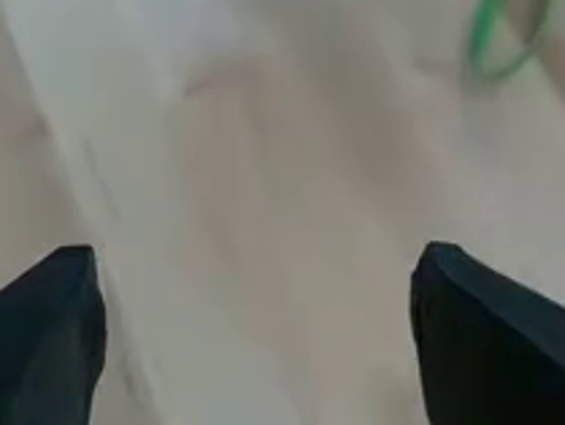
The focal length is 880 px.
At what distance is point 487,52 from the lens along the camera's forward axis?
0.33 m

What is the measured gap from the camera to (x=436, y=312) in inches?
3.96

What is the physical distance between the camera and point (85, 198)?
0.34 metres

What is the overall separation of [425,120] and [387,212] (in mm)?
38

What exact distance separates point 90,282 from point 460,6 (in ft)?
0.90

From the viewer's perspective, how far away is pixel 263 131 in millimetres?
339

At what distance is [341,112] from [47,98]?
12.2cm

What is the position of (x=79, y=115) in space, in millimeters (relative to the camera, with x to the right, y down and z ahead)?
(-84, -40, 353)

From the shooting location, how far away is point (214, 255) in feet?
1.08

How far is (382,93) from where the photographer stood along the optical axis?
336mm

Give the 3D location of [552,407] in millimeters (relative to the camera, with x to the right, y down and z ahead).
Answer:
(23, 16, 79)

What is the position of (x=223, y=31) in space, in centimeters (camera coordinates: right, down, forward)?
(-2.5, -7.4, 35.4)

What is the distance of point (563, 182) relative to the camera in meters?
0.32

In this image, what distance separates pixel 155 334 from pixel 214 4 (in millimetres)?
136

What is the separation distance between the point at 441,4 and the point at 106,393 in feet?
0.64

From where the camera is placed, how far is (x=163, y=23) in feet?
1.18

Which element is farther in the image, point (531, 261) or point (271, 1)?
point (271, 1)

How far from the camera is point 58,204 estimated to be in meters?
0.34

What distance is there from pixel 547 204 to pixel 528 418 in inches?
9.59
